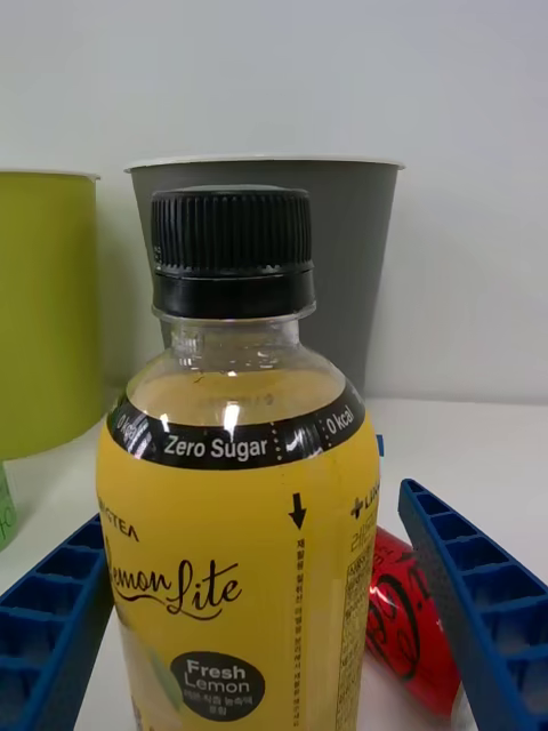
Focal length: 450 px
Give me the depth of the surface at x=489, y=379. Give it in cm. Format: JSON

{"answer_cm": 47.7}

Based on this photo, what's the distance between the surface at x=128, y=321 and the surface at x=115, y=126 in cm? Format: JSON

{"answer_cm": 19.7}

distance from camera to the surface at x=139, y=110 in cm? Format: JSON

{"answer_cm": 41.8}

